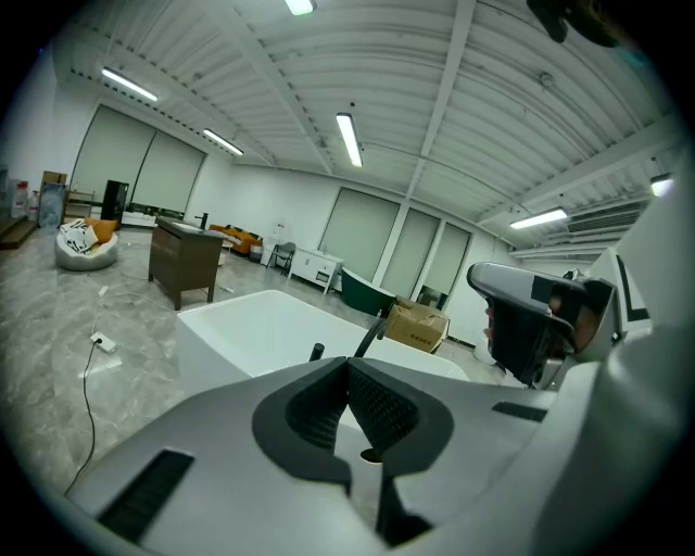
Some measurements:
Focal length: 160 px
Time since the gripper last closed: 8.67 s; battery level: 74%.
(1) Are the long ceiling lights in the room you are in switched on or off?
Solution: The long ceiling lights are switched on.
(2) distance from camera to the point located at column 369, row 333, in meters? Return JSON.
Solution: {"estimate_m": 0.42}
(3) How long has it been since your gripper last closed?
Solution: 8.67 s
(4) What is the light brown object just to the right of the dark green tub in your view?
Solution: It is a cardboard box.
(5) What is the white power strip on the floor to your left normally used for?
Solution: It is normally used to supply electricity to several plugged-in devices.
